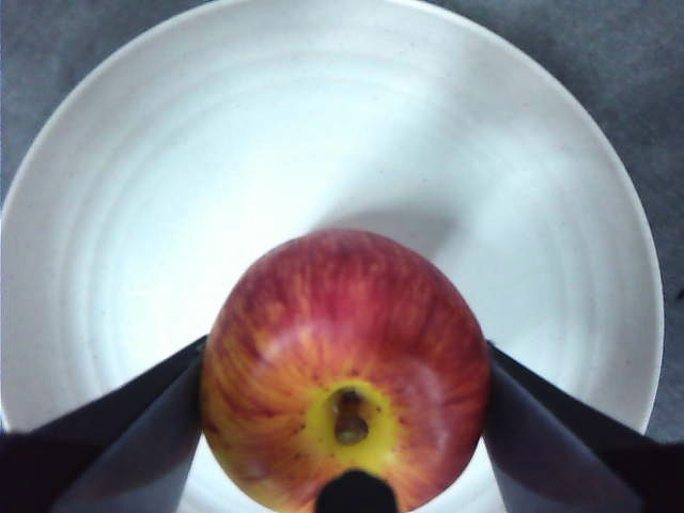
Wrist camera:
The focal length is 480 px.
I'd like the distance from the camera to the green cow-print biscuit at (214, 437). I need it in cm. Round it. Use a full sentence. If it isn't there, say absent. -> absent
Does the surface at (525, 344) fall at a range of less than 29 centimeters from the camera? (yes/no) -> yes
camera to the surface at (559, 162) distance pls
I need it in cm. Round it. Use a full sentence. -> The distance between the lens and the surface at (559, 162) is 15 centimeters.
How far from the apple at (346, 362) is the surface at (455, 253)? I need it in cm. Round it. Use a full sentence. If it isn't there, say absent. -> The Euclidean distance from the surface at (455, 253) to the apple at (346, 362) measures 8 centimeters.
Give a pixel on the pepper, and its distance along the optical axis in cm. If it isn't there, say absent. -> absent
